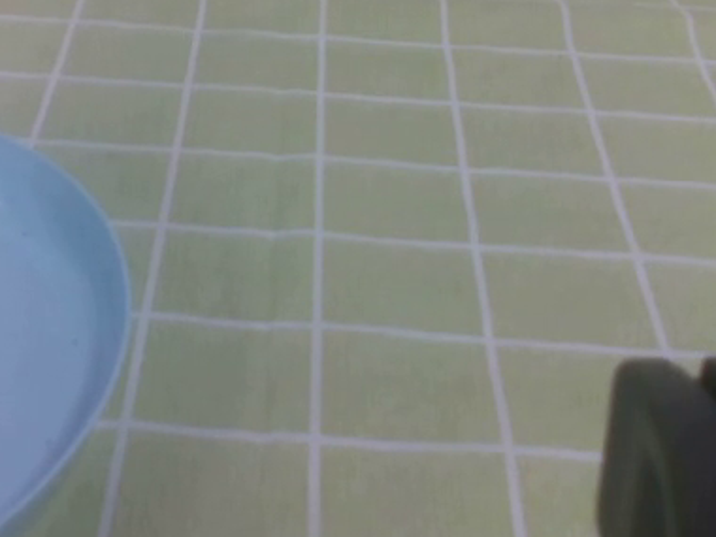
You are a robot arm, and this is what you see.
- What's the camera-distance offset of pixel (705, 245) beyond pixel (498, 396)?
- 0.062 m
